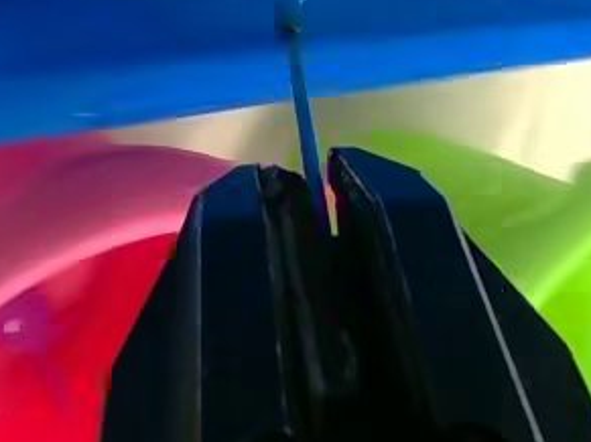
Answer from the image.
In this picture, how far from the camera is pixel (x=498, y=122)? About 323 mm
Say how much deeper pixel (x=11, y=110) sits than pixel (x=388, y=175). About 35 mm
Okay, pixel (x=415, y=71) versus pixel (x=63, y=92): which one's closer to the camera? Pixel (x=63, y=92)
